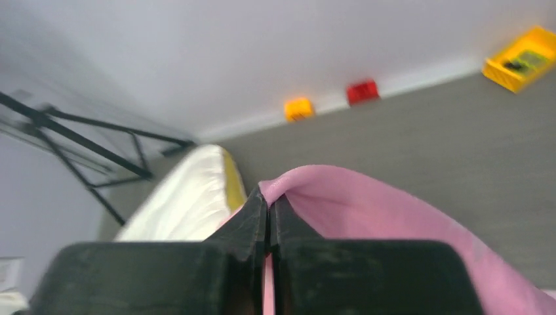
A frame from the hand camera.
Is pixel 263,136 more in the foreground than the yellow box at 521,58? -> nope
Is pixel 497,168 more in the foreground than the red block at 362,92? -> yep
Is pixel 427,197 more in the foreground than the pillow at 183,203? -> yep
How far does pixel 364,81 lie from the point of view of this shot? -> The depth is 57.9 cm.
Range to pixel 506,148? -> The depth is 44.5 cm.
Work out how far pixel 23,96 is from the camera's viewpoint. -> It's 57.6 cm away.
